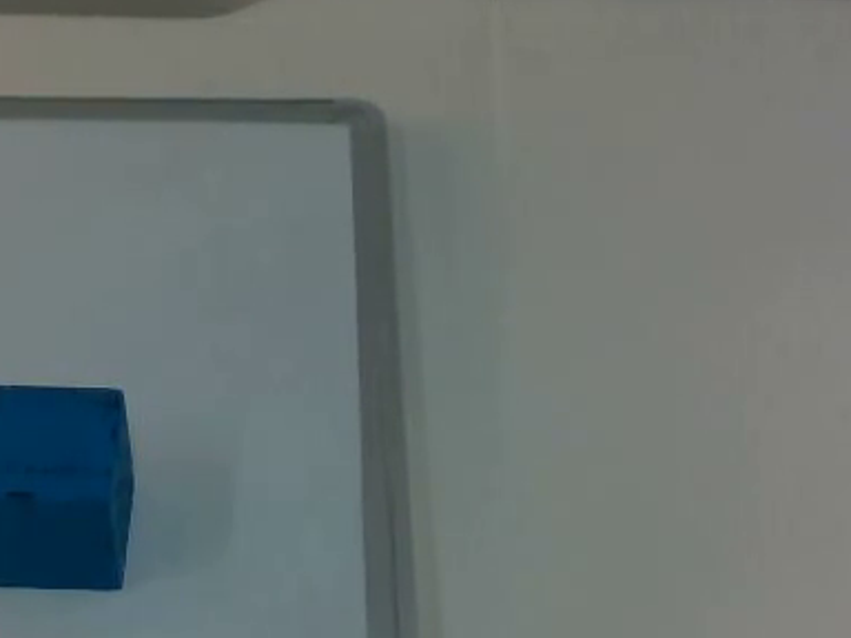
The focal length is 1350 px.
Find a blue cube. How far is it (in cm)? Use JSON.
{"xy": [43, 488], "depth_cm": 41.9}
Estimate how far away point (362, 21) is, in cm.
69.3
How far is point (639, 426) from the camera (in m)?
0.51
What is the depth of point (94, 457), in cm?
42.7
